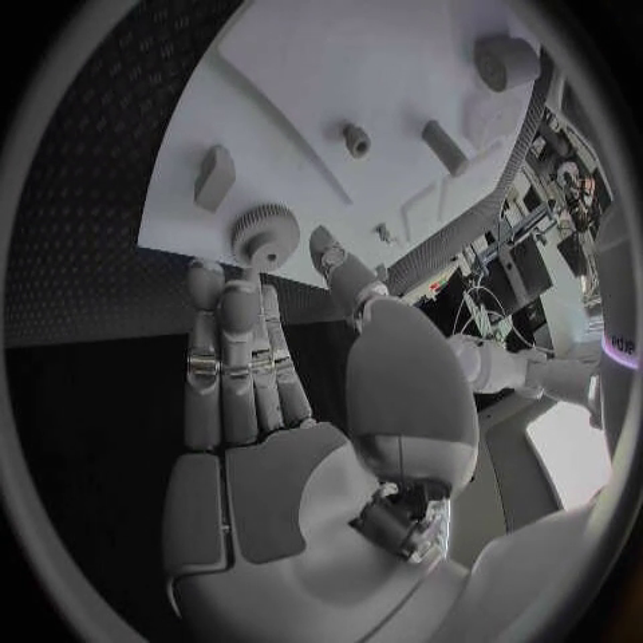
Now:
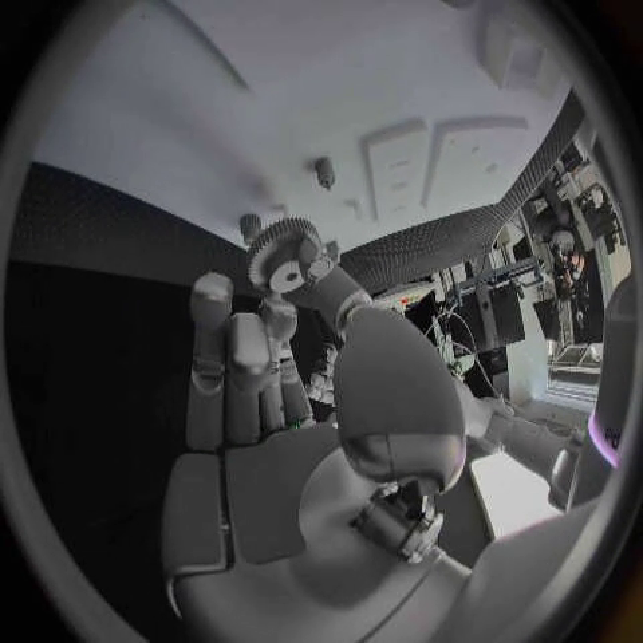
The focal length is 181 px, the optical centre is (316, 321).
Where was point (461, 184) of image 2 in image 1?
[463, 196]
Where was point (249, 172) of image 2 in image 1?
[339, 240]
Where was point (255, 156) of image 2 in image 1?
[344, 231]
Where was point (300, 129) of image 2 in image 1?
[371, 211]
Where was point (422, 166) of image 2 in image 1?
[436, 201]
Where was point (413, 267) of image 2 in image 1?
[438, 257]
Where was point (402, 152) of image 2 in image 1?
[424, 201]
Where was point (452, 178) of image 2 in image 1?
[456, 197]
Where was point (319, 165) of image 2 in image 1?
[379, 226]
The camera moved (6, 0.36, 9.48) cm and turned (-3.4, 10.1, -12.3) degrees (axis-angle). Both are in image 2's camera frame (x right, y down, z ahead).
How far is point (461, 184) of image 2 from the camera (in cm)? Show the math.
In image 1: (463, 196)
Lens distortion: too large to triangulate
Depth by eye ~ 14.8 cm
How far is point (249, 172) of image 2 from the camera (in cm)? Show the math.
In image 1: (339, 240)
Lens distortion: too large to triangulate
Depth by eye ~ 11.5 cm
